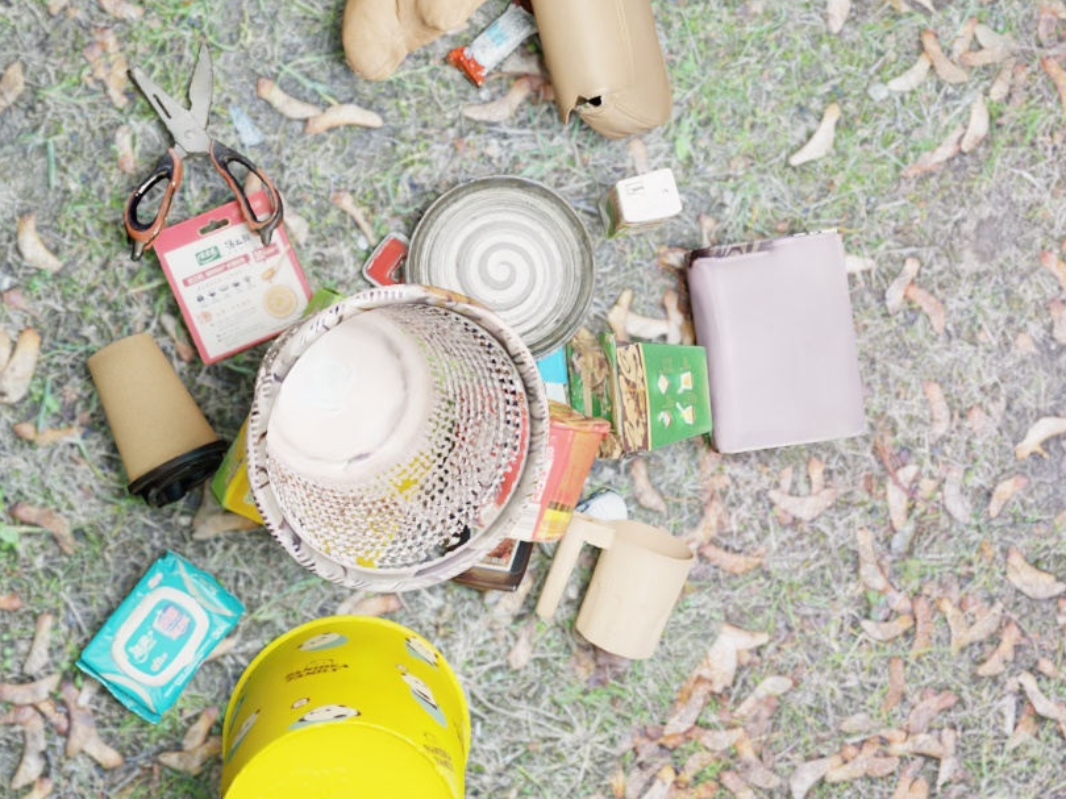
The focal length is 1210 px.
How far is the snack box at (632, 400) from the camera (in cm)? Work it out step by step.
Opposite edges: (568, 394), (710, 394)
Physical size ≈ 13.2 cm
Size in the image = 710 - 568 = 142 px
Distance = focal length × physical size / size in the image = 1210 × 13.2 / 142 = 112.5 cm
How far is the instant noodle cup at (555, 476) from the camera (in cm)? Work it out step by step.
Opposite edges: (566, 404), (505, 539)
Physical size ≈ 12.9 cm
Size in the image = √((566 - 505)² + (539 - 404)²) = 148 px
Distance = focal length × physical size / size in the image = 1210 × 12.9 / 148 = 105.5 cm
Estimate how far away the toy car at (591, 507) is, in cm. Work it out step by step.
Opposite edges: (542, 545), (629, 511)
Physical size ≈ 8.9 cm
Size in the image = √((629 - 542)² + (545 - 511)²) = 93 px
Distance = focal length × physical size / size in the image = 1210 × 8.9 / 93 = 115.8 cm
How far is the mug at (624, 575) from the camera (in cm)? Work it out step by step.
Opposite edges: (647, 524), (595, 646)
Physical size ≈ 12.3 cm
Size in the image = √((647 - 595)² + (646 - 524)²) = 133 px
Distance = focal length × physical size / size in the image = 1210 × 12.3 / 133 = 111.9 cm
